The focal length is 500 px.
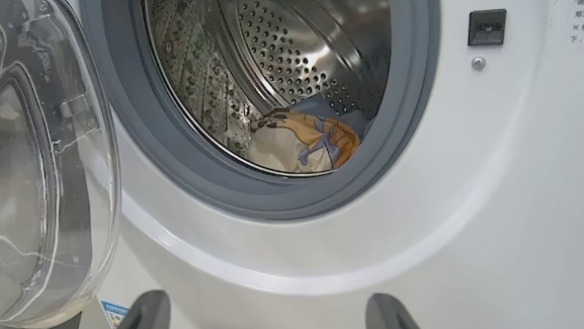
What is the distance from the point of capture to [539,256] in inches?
13.85

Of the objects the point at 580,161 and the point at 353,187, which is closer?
the point at 580,161

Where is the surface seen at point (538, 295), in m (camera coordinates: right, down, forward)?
(0.177, 0.094, 0.363)

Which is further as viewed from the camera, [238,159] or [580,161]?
[238,159]

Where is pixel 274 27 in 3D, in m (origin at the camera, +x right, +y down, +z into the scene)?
(-0.026, -0.192, 0.732)

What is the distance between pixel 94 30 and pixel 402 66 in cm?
27.9

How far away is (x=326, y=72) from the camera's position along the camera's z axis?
2.427 ft

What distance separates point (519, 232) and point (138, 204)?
1.219 feet

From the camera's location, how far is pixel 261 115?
0.741 metres

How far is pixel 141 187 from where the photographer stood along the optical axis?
0.523 m

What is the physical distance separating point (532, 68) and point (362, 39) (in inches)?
16.36

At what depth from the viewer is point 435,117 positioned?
1.195 ft

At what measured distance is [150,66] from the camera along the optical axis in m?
0.509

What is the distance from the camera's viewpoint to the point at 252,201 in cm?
47.7

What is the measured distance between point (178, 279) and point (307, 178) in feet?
0.639

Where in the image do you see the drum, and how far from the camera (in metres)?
(294,33), 0.732 metres

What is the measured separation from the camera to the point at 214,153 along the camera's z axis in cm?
54.5
